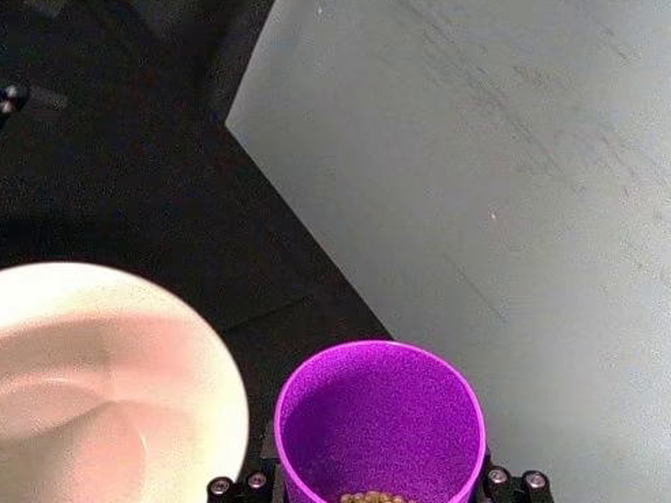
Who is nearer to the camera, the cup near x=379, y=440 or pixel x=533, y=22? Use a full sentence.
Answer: Looking at the cup near x=379, y=440 and pixel x=533, y=22, what sits nearer the lens is the cup near x=379, y=440.
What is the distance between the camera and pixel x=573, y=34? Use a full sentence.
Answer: Measured from the camera, pixel x=573, y=34 is 61.1 cm away.
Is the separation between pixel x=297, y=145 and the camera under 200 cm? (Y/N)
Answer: Y
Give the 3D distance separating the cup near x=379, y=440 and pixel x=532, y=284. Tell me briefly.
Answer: Straight-line distance, the cup near x=379, y=440 to pixel x=532, y=284: 56.8 cm.
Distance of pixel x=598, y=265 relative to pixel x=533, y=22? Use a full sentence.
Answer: Pixel x=533, y=22 and pixel x=598, y=265 are 30.0 cm apart.
